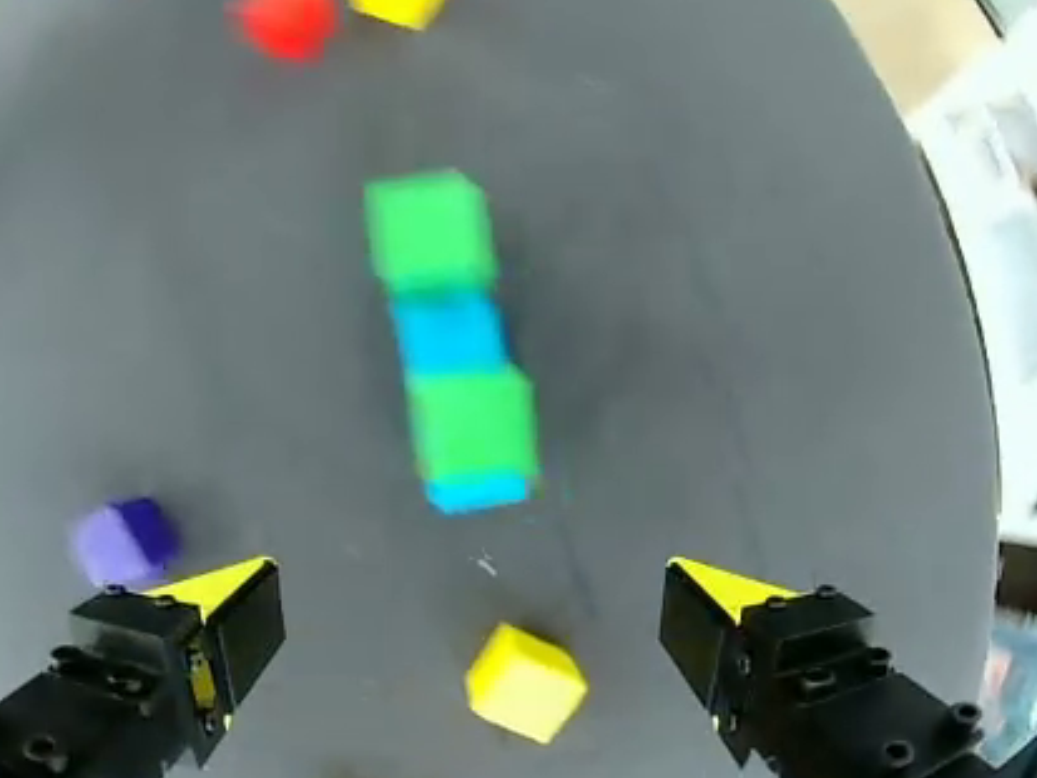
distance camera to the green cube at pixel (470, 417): 0.145 m
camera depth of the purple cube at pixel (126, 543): 0.159 m
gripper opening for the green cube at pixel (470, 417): 0.033 m
